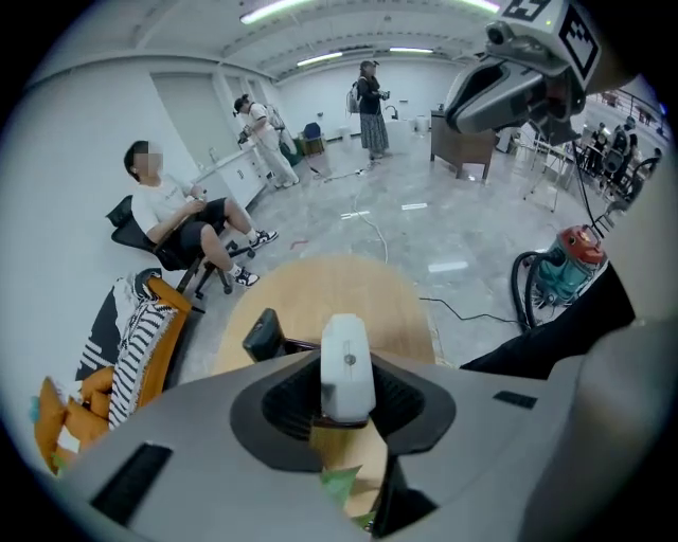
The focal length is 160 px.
Given the surface at (x=443, y=286) and the surface at (x=396, y=260), the farther one from the lens is the surface at (x=396, y=260).
Depth-wise, of the surface at (x=336, y=311) and the surface at (x=319, y=196), the nearer is the surface at (x=336, y=311).
Straight-line distance, the surface at (x=417, y=170) to the surface at (x=319, y=196): 130 cm.
The surface at (x=345, y=138) appears at a camera distance of 389 cm.
The surface at (x=267, y=199) is farther from the camera than the surface at (x=417, y=170) by 46 cm.
The straight-line distance between the surface at (x=443, y=286) and the surface at (x=396, y=260) is 31 cm.
